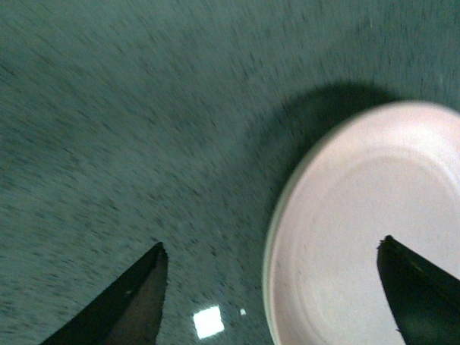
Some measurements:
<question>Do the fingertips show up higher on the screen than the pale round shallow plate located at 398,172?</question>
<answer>No.</answer>
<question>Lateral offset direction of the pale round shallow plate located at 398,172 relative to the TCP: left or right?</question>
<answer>Should be right.</answer>
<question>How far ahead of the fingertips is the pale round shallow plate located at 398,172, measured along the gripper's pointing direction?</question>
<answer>About 12.7 centimetres, forward only.</answer>
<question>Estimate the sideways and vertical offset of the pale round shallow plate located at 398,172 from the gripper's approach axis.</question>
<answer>Go 11.1 centimetres to the right and 3.6 centimetres down.</answer>
